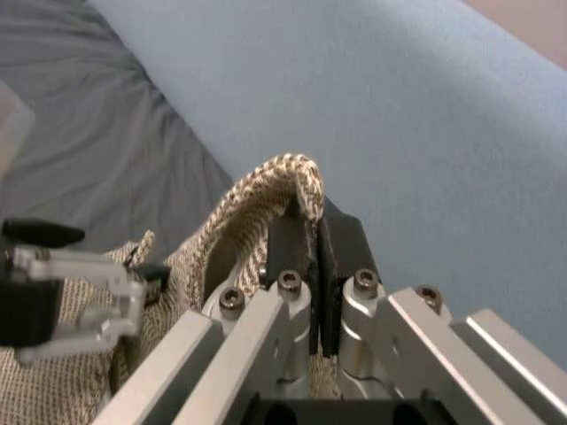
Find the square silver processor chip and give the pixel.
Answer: Square silver processor chip not visible
